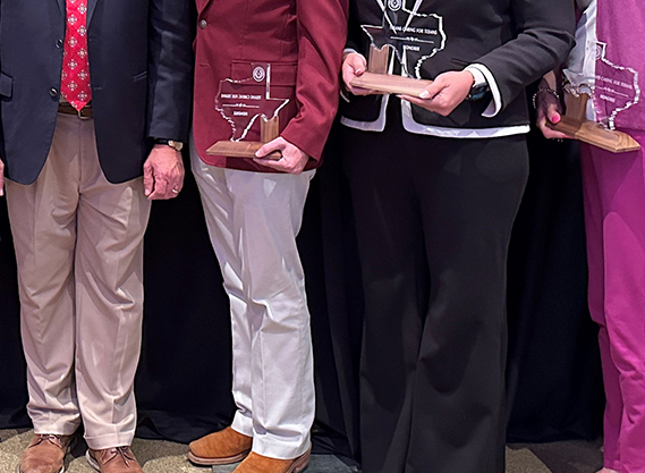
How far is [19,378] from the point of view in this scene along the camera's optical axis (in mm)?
3404

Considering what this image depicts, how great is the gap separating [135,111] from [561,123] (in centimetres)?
109

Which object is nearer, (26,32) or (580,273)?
(26,32)

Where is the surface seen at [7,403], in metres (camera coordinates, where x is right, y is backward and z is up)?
(-0.99, -3.41, -0.53)

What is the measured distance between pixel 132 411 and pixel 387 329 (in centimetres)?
77

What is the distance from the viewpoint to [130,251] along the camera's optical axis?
2979 millimetres

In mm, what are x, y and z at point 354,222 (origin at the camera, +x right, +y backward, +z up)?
(85, -3198, 42)

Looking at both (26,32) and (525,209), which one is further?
(525,209)

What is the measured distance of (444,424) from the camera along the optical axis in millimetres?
2934

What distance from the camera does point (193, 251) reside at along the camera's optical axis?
3395 mm

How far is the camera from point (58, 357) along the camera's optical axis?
308 centimetres

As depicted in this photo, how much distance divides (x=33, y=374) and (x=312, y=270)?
892 millimetres

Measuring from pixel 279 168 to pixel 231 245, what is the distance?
0.40m

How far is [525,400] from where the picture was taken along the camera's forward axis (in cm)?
359

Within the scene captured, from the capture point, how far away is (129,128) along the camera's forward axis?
2.82 m

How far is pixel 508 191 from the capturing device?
281 centimetres

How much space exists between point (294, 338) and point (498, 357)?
527mm

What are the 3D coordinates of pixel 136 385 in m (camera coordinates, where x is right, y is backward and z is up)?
(-0.59, -3.45, -0.47)

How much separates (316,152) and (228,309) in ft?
2.83

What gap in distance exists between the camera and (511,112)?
2776mm
